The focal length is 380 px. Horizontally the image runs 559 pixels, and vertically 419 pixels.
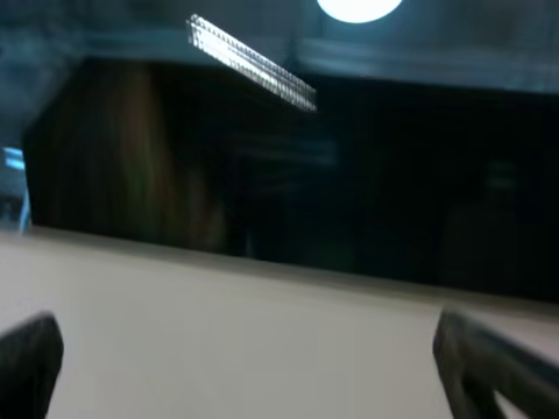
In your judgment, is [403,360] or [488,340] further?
[403,360]

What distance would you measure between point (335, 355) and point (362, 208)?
0.818 ft

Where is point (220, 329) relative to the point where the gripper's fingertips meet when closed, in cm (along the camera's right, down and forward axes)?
(-9.1, 17.1, 54.4)

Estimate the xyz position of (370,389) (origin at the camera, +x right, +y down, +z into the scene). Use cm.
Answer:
(14.3, 28.6, 61.7)

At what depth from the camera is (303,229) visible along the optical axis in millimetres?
675

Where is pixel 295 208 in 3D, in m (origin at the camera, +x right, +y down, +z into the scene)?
(0.026, -0.001, 0.680)

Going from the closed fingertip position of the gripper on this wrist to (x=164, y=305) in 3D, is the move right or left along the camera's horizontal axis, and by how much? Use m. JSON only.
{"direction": "left", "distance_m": 0.192}

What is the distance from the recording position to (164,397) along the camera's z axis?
0.62 metres

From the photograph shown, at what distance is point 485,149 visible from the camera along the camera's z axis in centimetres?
67.9

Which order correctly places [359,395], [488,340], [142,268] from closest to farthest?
[488,340], [359,395], [142,268]

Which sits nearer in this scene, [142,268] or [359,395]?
[359,395]

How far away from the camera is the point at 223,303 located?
0.65m

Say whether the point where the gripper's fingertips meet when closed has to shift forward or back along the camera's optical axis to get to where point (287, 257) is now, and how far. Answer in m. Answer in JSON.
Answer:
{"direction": "forward", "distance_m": 0.575}

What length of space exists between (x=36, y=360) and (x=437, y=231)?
666mm

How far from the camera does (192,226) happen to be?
68.4 centimetres

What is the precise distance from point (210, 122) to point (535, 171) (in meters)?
0.56

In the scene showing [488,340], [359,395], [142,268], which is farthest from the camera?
[142,268]

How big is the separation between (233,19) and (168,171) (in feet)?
1.05

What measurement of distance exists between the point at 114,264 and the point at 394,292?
1.610 feet

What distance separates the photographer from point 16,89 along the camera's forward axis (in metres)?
0.74

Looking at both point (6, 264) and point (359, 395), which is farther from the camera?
point (6, 264)

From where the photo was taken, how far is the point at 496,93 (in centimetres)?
69.2

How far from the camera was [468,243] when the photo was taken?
2.169ft

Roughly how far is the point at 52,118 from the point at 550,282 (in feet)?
3.10

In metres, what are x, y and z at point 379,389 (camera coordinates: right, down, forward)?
(0.156, 0.285, 0.617)

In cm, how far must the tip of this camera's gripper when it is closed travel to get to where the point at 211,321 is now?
58.0

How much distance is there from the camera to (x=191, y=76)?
721 millimetres
